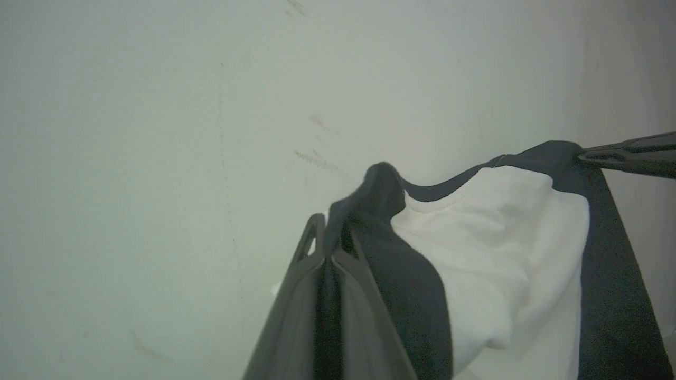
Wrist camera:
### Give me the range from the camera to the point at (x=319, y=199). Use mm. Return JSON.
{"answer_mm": 173}

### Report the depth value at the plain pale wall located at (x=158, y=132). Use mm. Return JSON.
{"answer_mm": 144}

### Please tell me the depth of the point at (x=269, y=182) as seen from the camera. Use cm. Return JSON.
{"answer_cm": 16.1}

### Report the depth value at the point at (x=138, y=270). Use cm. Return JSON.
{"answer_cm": 13.7}

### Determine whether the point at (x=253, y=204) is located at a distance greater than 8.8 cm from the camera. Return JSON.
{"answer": true}

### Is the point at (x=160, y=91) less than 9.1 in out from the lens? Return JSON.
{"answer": true}

